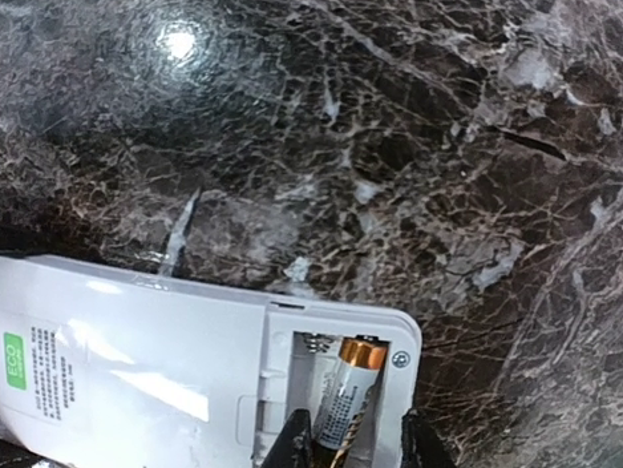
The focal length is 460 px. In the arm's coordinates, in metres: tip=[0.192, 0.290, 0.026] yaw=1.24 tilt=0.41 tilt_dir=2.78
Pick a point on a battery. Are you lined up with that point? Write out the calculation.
Battery: at (360, 355)
Spot straight below the gripper: (357, 425)
Offset right in the picture ≈ 0.000 m
Offset up in the picture ≈ 0.017 m
Picture right, in the arm's axes = (cos(yaw), sin(yaw)) = (cos(1.24), sin(1.24)) = (0.325, 0.946)
Picture up, in the arm's axes = (-sin(yaw), cos(yaw)) = (-0.946, 0.325)
Move = offset right × picture right + offset up × picture up = 0.000 × (0.325, 0.946) + 0.017 × (-0.946, 0.325) = (-0.016, 0.006) m
New position = tip + move = (0.192, 0.290) + (-0.016, 0.006) = (0.176, 0.296) m
Length of the move = √((-0.016)² + 0.006²) = 0.017 m
Lined up (within 0.02 m)? 0.017 < 0.02, so yes
